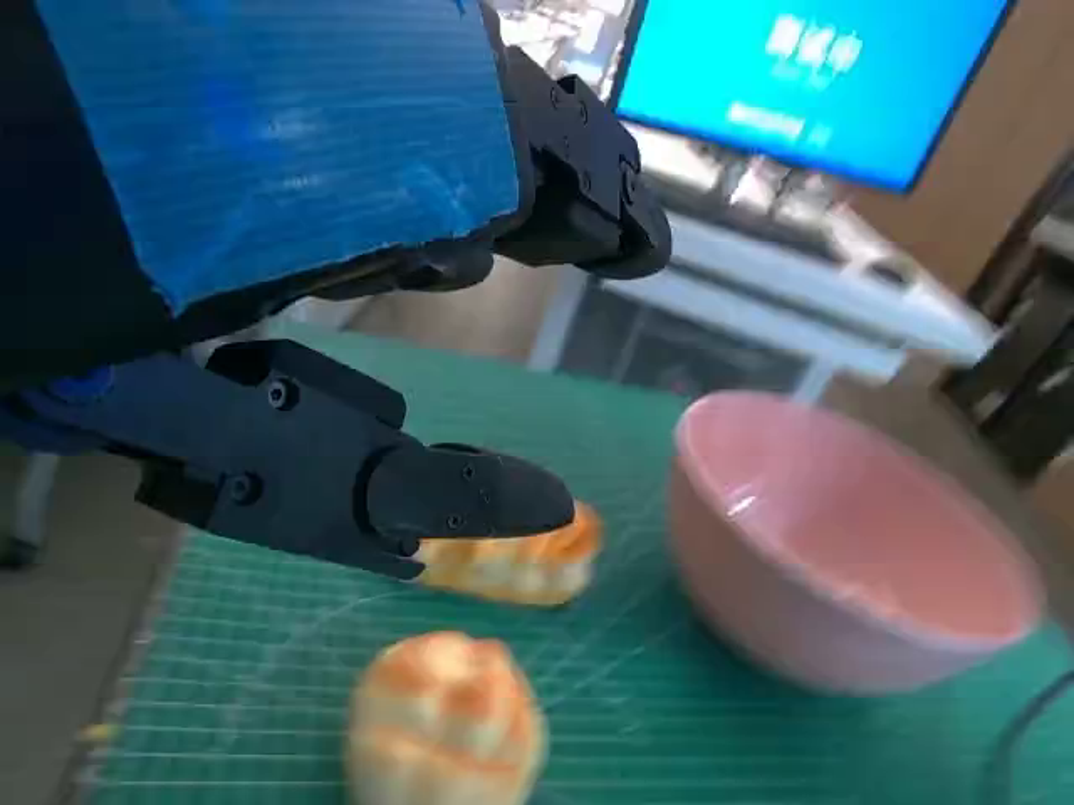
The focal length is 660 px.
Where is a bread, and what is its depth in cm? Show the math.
Pixel: (445, 730)
Edge pixels: (351, 718), (542, 718)
Size in the image = 542 - 351 = 191 px
Physical size ≈ 6.9 cm
Depth = focal length · physical size / size in the image = 660 · 6.9 / 191 = 23.8 cm
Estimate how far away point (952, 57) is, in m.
0.955
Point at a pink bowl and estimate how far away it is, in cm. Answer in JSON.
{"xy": [829, 552], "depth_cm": 41.5}
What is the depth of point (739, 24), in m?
0.938
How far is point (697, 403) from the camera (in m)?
0.392
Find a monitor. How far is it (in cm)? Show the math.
Pixel: (841, 88)
Edge pixels: (613, 95), (960, 95)
Size in the image = 960 - 613 = 347 px
Physical size ≈ 51.9 cm
Depth = focal length · physical size / size in the image = 660 · 51.9 / 347 = 98.7 cm
